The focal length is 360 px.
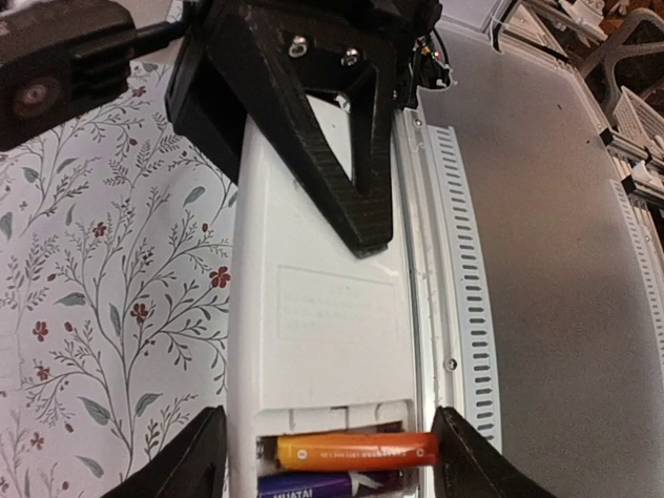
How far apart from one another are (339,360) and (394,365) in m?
0.018

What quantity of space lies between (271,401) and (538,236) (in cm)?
40.3

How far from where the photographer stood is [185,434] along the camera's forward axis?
0.075 meters

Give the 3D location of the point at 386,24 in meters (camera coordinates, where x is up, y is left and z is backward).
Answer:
(0.081, -0.020, -0.111)

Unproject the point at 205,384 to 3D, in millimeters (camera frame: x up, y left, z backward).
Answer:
(-102, 95, -247)

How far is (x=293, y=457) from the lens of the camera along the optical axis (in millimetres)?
74

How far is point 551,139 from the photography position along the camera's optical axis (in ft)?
1.554

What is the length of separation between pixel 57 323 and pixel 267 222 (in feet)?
0.873

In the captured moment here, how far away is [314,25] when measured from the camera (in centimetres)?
9.6

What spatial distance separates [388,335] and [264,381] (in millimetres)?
38

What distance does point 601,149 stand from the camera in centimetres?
51.3

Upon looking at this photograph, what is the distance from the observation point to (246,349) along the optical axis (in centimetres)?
7.7

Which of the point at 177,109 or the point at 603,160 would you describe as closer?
the point at 177,109

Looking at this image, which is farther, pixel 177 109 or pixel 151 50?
pixel 177 109

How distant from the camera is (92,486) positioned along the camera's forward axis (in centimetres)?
18.9

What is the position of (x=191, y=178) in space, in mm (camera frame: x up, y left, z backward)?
(66, 132, -315)

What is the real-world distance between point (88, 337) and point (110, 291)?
0.043 meters

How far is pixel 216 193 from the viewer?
1.029 ft

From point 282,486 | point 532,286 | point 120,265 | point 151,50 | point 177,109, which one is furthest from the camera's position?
point 532,286

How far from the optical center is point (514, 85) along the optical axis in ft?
1.683

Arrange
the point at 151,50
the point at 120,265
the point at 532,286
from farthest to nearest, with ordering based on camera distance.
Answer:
the point at 532,286 → the point at 120,265 → the point at 151,50

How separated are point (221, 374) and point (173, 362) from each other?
1.50 inches

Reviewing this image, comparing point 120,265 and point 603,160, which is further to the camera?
point 603,160
